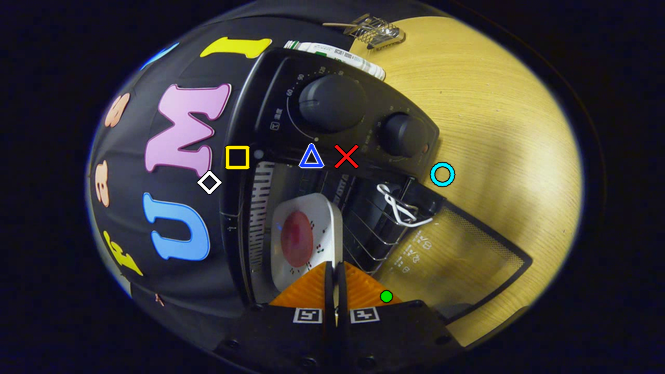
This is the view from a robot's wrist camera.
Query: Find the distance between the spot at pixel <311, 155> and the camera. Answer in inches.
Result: 3.8in, roughly.
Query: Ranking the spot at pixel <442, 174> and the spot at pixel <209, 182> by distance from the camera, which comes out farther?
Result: I think the spot at pixel <209, 182>.
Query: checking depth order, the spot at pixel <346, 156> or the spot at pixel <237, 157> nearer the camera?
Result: The spot at pixel <237, 157> is closer to the camera.
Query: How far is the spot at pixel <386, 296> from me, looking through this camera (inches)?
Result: Estimated at 3.3in.
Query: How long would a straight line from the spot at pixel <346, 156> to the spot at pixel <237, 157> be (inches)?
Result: Close to 2.6in.
